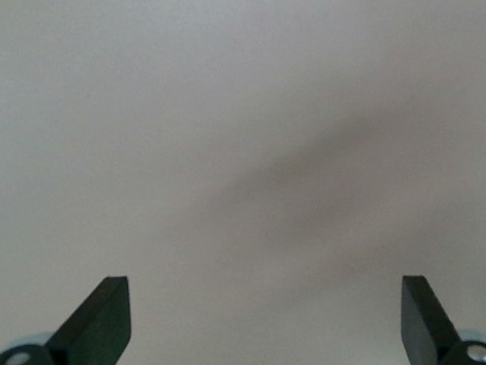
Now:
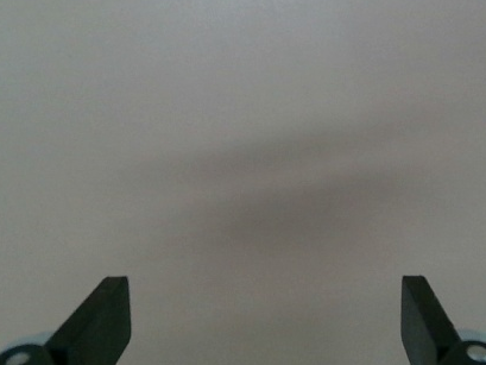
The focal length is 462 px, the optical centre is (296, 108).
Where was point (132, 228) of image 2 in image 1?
[198, 243]
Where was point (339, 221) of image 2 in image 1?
[395, 181]
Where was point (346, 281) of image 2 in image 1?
[418, 236]
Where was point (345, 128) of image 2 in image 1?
[377, 89]
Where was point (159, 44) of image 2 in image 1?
[171, 58]
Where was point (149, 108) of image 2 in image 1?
[179, 124]
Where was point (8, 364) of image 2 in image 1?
on the gripper
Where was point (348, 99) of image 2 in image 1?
[372, 58]
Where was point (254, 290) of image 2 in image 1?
[332, 269]
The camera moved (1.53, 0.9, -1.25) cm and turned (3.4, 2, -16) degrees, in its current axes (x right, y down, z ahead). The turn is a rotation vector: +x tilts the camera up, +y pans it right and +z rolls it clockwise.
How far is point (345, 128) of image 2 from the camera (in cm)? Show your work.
Match in image 1: (377, 89)
Lens distortion: small
With the camera's turn undone = (377, 89) rotated by (-3.4, -2, 16) degrees = (359, 137)
Shift in x = 359 − 345 = 14 px
Pixels from centre = 359 − 296 = 63 px
Depth = (focal length × move right − pixels from centre × move ahead) / shift = (462 × 1.53 − 63 × (-1.25)) / 14 = (706.86 − (-78.75)) / 14 = 785.61 / 14 = 56.1 cm
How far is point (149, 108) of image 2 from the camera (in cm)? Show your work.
Match in image 1: (179, 124)
Lens distortion: small
With the camera's turn undone = (179, 124) rotated by (-3.4, -2, 16) degrees = (158, 116)
Shift in x = 158 − 149 = 9 px, too small to triangulate
Depth by eye ≈ 54.4 cm
